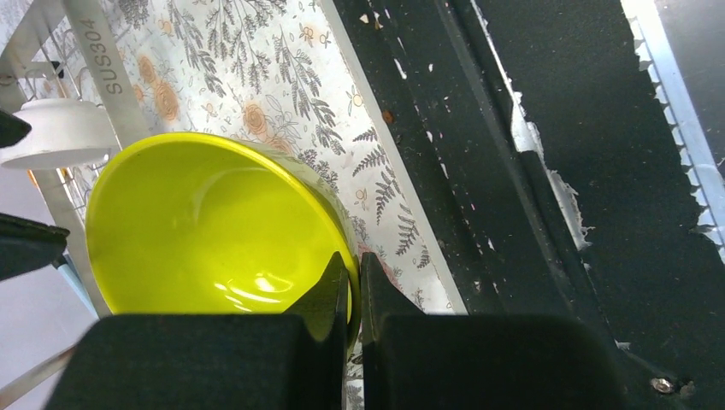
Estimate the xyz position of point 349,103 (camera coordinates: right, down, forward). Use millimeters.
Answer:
(-11, -78, 274)

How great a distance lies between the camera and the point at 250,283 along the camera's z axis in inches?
7.14

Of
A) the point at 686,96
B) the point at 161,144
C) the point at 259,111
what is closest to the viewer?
the point at 161,144

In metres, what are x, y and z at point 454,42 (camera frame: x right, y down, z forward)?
(0.054, -0.100, 0.218)

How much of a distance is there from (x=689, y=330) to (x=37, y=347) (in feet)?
2.807

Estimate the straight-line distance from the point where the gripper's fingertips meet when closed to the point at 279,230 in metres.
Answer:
0.044

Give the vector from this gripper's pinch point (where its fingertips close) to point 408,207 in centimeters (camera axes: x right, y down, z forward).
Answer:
(3.5, -2.0, 12.6)

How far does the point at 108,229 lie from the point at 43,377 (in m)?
0.478

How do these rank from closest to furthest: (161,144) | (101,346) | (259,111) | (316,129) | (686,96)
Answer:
(101,346)
(161,144)
(686,96)
(316,129)
(259,111)

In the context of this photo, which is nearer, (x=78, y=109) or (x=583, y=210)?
(x=583, y=210)

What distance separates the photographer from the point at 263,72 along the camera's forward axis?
1.015ft

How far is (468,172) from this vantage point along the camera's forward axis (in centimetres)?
24.0

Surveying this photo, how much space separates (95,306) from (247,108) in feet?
1.457

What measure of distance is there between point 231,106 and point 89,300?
45.0cm

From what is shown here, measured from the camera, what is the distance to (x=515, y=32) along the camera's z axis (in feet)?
0.648

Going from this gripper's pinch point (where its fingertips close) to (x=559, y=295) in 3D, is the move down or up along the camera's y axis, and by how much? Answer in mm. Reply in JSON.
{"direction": "down", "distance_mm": 37}

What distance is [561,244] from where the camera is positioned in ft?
0.725

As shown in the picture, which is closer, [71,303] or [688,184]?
[688,184]

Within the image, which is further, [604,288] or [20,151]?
[20,151]

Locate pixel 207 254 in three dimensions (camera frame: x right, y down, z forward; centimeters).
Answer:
(-7.7, 2.2, 17.9)

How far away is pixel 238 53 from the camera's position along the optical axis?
31.9 centimetres

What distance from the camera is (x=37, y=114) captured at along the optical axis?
1.048 feet

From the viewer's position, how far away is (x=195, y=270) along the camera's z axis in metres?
0.177

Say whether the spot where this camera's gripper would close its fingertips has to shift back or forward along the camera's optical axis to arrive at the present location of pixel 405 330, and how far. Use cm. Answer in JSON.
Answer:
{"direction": "back", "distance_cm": 11.4}

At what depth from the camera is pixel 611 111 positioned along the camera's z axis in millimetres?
185

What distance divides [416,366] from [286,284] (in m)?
0.153

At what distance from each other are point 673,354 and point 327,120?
26.7 centimetres
